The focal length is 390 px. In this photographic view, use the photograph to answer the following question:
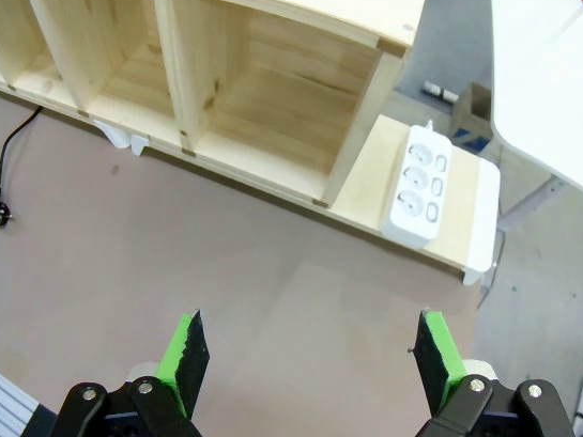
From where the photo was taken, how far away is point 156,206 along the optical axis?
0.539 m

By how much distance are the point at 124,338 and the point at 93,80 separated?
0.366m

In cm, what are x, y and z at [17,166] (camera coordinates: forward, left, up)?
(53.2, 45.9, 8.6)

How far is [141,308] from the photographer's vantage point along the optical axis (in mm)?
480

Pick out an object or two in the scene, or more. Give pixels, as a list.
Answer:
- cable (1, 159)

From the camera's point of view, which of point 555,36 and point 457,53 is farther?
point 457,53

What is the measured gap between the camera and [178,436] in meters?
0.077

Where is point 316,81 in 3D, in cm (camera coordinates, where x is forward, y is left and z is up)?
(56.1, -3.6, 20.7)

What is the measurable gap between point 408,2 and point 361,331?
1.324 feet

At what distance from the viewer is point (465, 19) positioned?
7.547ft

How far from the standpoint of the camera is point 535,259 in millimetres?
1614

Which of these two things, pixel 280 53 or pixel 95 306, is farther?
pixel 280 53

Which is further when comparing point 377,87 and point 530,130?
point 530,130

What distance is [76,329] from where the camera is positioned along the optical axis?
454 millimetres

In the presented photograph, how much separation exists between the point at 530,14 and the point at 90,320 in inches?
55.71

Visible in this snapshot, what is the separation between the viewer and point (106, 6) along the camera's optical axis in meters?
0.439

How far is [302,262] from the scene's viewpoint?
53.5 cm

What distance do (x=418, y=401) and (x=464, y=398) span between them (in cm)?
46.0
